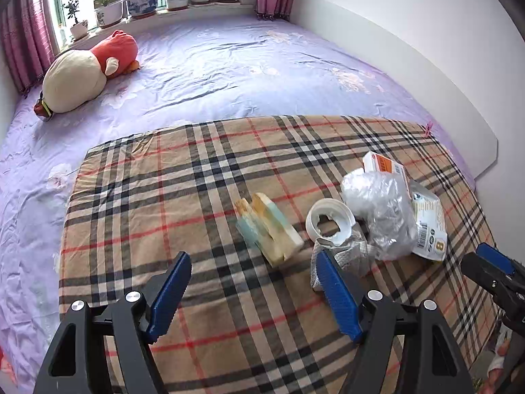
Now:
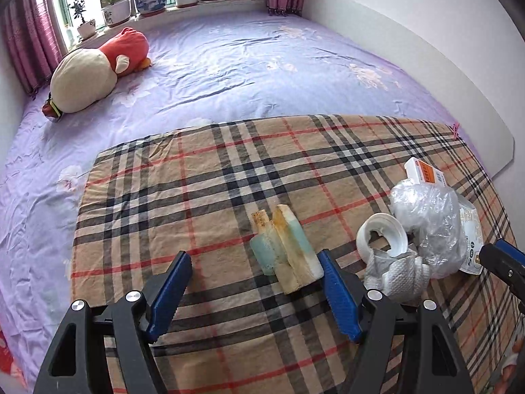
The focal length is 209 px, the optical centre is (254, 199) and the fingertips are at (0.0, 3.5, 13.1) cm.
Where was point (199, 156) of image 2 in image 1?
[174, 151]
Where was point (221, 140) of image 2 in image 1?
[193, 138]
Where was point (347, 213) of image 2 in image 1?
[299, 199]
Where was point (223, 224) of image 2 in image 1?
[188, 206]
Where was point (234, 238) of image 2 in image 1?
[196, 217]
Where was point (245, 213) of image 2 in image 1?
[208, 198]
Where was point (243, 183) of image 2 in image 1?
[208, 173]
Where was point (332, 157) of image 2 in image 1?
[289, 151]
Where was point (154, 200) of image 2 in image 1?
[135, 187]
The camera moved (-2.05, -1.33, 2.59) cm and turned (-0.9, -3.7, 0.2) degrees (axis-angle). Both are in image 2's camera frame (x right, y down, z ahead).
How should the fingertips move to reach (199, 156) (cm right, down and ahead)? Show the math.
In image 1: (174, 151)
Lens distortion: too large to triangulate
Depth ≈ 16.8 cm
Right of the camera ≈ -4.5 cm
Down from the camera ≈ -3.6 cm
Offset = (right, down, depth) - fingertips = (-4.5, -3.6, 16.8) - (0.0, 3.5, 13.1) = (-4.5, -7.1, 3.7) cm
Between the fingers? no
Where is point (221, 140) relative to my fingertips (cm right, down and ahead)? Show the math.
In image 1: (193, 138)
Lens distortion: too large to triangulate
Depth ≈ 17.8 cm
Right of the camera ≈ -2.9 cm
Down from the camera ≈ -5.2 cm
Offset = (right, down, depth) - fingertips = (-2.9, -5.2, 17.8) - (0.0, 3.5, 13.1) = (-2.9, -8.7, 4.7) cm
Between the fingers? no
